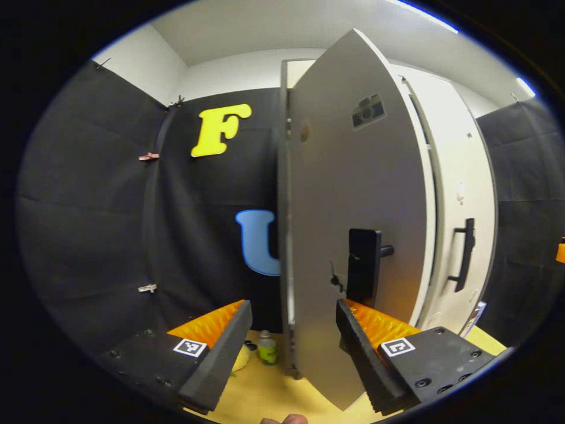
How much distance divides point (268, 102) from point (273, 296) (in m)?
1.07

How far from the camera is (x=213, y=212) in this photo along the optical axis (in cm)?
79.6

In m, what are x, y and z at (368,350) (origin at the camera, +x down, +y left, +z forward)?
(0.079, -0.041, 0.062)

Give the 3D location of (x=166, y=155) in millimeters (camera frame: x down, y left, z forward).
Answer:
(-336, 620, 819)

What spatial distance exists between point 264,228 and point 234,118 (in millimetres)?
639

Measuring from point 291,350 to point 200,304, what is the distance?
57.8 cm

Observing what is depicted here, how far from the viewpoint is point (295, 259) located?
1.121ft

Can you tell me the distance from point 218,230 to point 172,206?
275 mm

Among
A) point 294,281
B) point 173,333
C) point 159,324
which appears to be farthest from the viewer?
point 159,324

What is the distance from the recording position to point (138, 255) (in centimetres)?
64.5

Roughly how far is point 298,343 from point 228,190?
0.71 meters

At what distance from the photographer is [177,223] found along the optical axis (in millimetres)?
786

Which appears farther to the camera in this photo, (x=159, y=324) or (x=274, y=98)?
(x=274, y=98)

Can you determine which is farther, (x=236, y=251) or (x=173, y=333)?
(x=236, y=251)

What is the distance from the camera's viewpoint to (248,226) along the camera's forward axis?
79.2 centimetres

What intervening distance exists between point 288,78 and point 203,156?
60.7 centimetres

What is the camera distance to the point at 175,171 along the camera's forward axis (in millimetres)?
811

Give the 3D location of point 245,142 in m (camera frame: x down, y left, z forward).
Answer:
(-0.368, 0.175, 0.812)

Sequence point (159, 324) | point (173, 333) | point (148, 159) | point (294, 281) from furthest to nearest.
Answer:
point (148, 159) → point (159, 324) → point (294, 281) → point (173, 333)

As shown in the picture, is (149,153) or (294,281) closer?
(294,281)

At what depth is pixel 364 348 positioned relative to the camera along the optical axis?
6.5 cm

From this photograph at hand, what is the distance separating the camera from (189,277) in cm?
75.8

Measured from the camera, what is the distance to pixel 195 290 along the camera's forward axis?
75.1cm
